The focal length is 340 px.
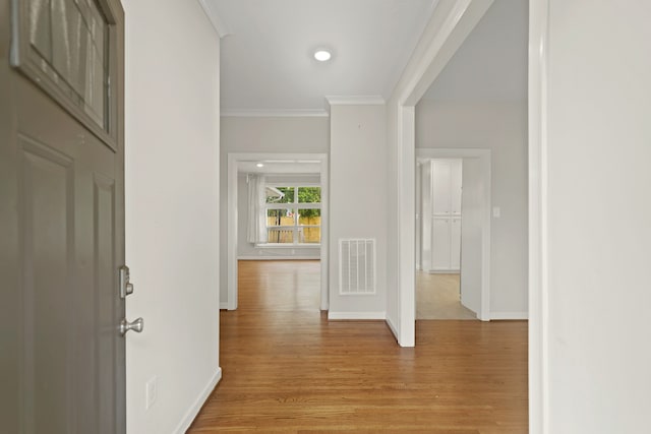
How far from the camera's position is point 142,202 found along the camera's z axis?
4.48ft

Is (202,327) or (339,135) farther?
(339,135)

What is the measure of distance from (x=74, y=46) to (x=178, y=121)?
0.92 meters

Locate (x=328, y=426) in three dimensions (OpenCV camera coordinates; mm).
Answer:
(14, 1158, 1873)

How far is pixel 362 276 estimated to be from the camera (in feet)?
12.8

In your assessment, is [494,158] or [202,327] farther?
[494,158]

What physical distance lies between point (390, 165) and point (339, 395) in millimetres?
2351

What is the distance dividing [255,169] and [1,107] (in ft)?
27.9

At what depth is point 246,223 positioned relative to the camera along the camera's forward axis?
934cm

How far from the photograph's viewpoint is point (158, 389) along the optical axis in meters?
1.50

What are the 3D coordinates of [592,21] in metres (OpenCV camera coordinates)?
(0.71, -0.52, 0.90)

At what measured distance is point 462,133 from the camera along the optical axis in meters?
3.93

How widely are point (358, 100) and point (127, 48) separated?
2871 mm

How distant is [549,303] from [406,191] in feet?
7.11

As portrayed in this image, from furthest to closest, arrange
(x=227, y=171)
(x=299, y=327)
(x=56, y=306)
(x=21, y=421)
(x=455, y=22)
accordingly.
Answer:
1. (x=227, y=171)
2. (x=299, y=327)
3. (x=455, y=22)
4. (x=56, y=306)
5. (x=21, y=421)

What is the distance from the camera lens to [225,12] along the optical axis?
2236 mm

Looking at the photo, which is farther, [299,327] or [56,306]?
[299,327]

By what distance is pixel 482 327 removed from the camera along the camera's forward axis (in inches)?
142

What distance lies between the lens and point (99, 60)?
3.30ft

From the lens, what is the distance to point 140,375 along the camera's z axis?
4.45 ft

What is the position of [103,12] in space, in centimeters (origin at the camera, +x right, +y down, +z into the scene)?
(-67, -61, 102)

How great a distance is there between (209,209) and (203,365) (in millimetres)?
973

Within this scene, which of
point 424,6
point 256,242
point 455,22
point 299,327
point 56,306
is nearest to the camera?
point 56,306
